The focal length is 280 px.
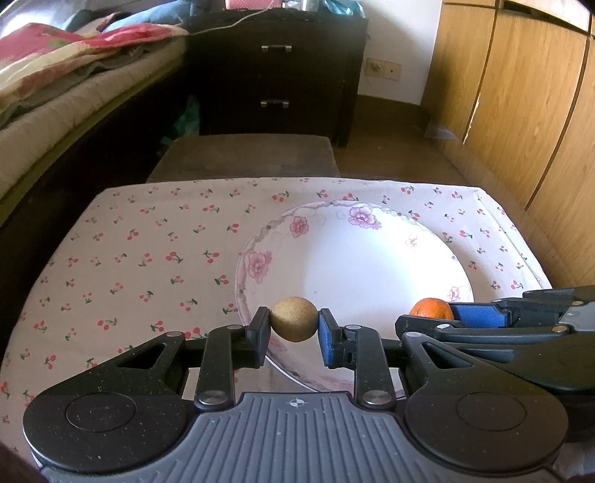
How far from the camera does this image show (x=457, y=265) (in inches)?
8.31

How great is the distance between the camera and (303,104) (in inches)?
33.21

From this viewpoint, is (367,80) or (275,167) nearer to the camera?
(275,167)

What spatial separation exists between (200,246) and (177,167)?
7.20 inches

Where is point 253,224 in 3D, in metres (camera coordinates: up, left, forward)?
(0.027, 0.045, 0.288)

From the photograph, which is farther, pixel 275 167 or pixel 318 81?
pixel 318 81

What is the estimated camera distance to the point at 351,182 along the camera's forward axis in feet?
1.10

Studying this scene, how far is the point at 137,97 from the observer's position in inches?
17.72

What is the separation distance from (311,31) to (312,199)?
70.7 centimetres

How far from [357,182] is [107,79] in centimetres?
45.1

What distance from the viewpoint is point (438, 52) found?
35.75 inches

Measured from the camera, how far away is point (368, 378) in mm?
69

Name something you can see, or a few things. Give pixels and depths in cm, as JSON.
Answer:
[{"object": "brown padded stool", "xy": [245, 156], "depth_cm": 39.7}, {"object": "white floral plate", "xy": [357, 268], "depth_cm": 24.2}, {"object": "dark drawer cabinet", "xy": [275, 67], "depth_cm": 74.2}, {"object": "small tan-brown round fruit", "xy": [294, 323], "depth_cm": 14.3}]

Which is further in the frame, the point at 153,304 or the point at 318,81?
the point at 318,81

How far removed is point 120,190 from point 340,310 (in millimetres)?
324

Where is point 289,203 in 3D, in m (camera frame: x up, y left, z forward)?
(0.054, 0.007, 0.309)

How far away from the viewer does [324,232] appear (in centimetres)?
26.0

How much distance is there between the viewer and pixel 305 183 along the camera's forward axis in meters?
0.33
